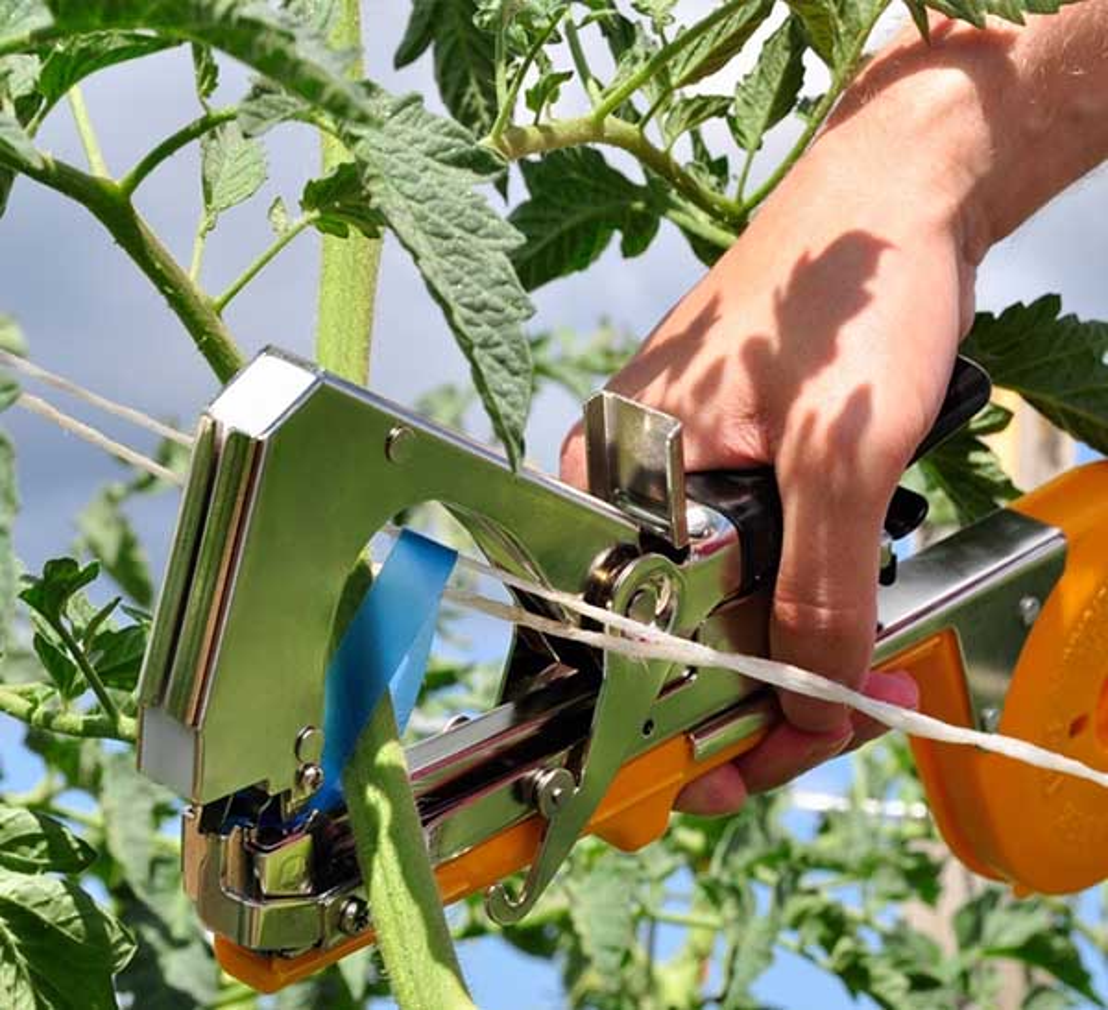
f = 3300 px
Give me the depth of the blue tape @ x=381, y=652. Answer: About 80.4 centimeters from the camera.
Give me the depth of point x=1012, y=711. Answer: About 106.6 centimeters from the camera.
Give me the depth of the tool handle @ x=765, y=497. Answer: About 92.3 centimeters from the camera.
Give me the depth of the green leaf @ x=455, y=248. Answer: About 70.1 centimeters from the camera.
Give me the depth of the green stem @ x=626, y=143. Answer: About 93.7 centimeters from the camera.
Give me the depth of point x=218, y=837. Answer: About 80.5 centimeters from the camera.
